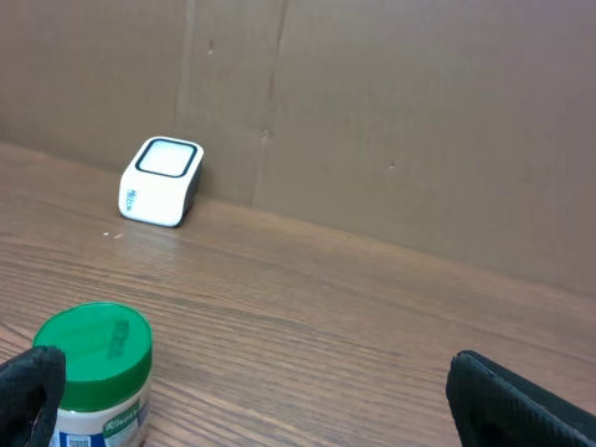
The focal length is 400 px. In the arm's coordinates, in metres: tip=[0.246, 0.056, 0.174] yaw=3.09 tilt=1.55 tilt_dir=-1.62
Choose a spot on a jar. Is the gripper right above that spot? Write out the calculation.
Jar: at (102, 335)
Going straight down, the gripper lands: below the picture
Offset right in the picture ≈ -0.076 m
Offset up in the picture ≈ 0.112 m
Picture right, in the arm's axes = (cos(yaw), sin(yaw)) = (cos(3.09), sin(3.09)) = (-0.999, 0.052)
Picture up, in the arm's axes = (-sin(yaw), cos(yaw)) = (-0.052, -0.999)
Move = offset right · picture right + offset up · picture up = -0.076 · (-0.999, 0.052) + 0.112 · (-0.052, -0.999) = (0.070, -0.116) m
Target = tip + move = (0.246, 0.056) + (0.070, -0.116) = (0.316, -0.060) m
Length of the move = √(0.070² + (-0.116)²) = 0.135 m
Lined up (within 0.02 m)? 0.135 ≥ 0.02, so no
